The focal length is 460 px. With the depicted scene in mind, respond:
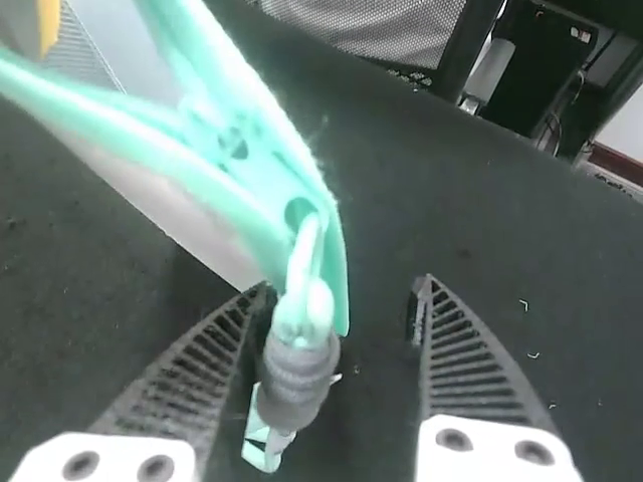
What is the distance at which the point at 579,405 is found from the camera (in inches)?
10.20

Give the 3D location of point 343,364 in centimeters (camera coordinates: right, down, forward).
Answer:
(1.6, 7.2, 25.2)

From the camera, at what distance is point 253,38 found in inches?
17.26

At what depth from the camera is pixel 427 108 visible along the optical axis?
40.9 centimetres

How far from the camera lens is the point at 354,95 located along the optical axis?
0.406m

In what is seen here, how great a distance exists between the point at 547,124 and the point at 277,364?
1350 millimetres

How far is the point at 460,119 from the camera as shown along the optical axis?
1.334 ft

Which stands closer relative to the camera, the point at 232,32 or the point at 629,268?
the point at 629,268

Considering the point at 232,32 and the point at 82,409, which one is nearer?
the point at 82,409

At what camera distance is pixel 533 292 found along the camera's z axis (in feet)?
0.994

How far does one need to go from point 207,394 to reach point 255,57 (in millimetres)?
382

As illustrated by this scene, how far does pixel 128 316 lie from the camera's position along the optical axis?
0.250 m

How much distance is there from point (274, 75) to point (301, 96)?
0.036 m

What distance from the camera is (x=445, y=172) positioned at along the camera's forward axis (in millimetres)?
362

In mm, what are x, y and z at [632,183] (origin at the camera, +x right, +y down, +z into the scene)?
(868, -140, 1248)

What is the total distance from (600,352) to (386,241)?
0.147 metres

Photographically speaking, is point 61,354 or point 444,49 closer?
point 61,354
